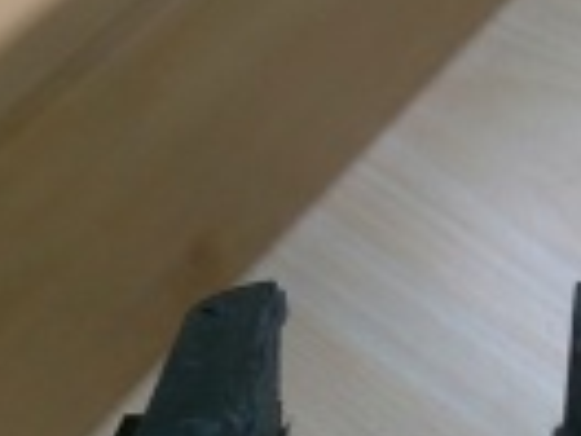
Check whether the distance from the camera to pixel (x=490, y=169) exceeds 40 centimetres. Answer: nope
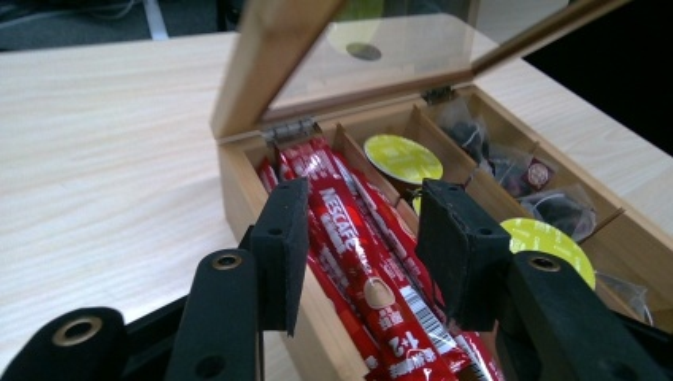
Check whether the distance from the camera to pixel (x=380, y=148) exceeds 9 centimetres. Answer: yep
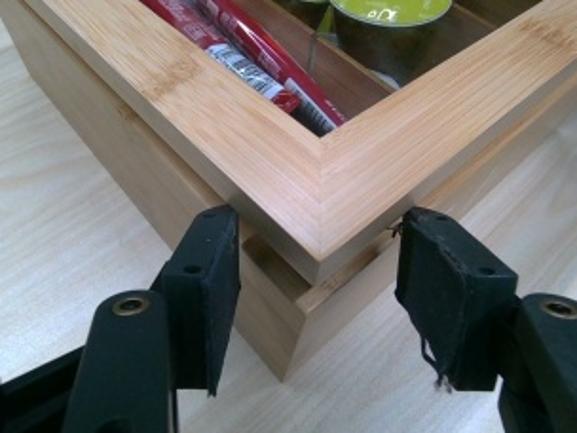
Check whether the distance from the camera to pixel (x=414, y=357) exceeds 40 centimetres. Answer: nope
